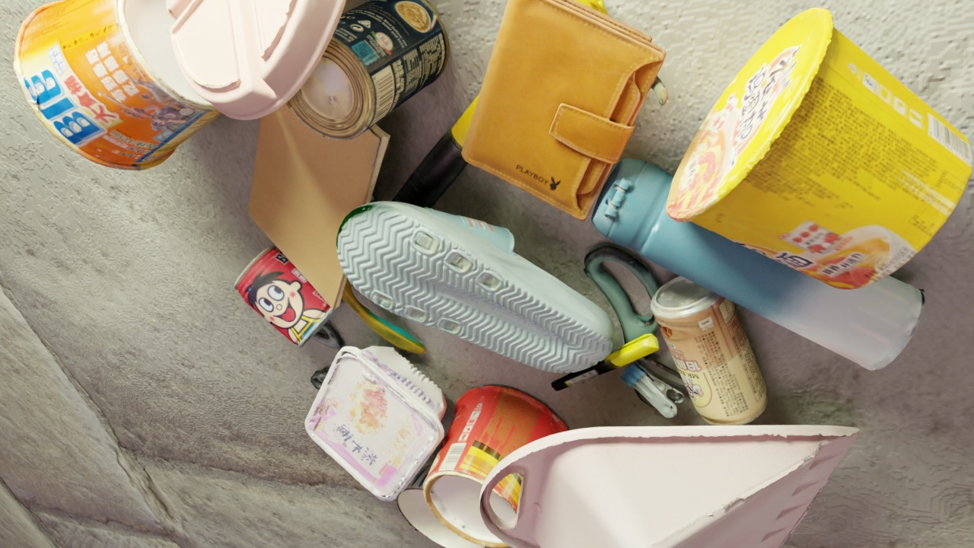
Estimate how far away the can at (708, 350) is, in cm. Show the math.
Opposite edges: (678, 276), (743, 424)
Real span across the line of sight: about 12.6 cm
Span in the image = sqrt((743 - 678)^2 + (424 - 276)^2) = 162 px
Focal length: about 700 px
Distance = focal length * real span / span in the image = 700 * 12.6 / 162 = 54.4 cm
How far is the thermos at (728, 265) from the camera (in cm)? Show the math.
Opposite edges: (600, 194), (911, 338)
Real span across the line of sight: about 23.9 cm
Span in the image = sqrt((911 - 600)^2 + (338 - 194)^2) = 343 px
Distance = focal length * real span / span in the image = 700 * 23.9 / 343 = 48.8 cm
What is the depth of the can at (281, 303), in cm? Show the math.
Opposite edges: (252, 259), (336, 348)
Real span across the line of sight: about 12.7 cm
Span in the image = sqrt((336 - 252)^2 + (348 - 259)^2) = 122 px
Distance = focal length * real span / span in the image = 700 * 12.7 / 122 = 72.9 cm
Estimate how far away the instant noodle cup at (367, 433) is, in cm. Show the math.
Opposite edges: (327, 372), (430, 457)
Real span across the line of sight: about 14.4 cm
Span in the image = sqrt((430 - 327)^2 + (457 - 372)^2) = 134 px
Distance = focal length * real span / span in the image = 700 * 14.4 / 134 = 75.2 cm
